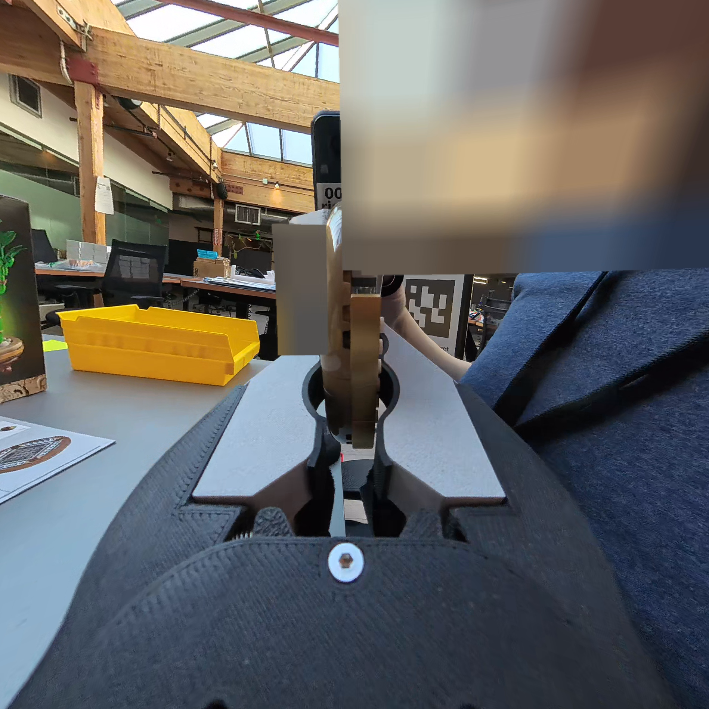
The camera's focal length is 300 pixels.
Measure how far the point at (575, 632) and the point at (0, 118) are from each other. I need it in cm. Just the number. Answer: 675.6
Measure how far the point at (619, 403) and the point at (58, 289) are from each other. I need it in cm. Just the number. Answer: 291.4
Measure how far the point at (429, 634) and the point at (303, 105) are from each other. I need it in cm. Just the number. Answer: 507.8
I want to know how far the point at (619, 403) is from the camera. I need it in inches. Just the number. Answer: 5.2
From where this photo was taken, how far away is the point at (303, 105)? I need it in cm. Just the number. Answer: 387.3
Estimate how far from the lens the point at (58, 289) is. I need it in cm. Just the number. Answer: 205.7
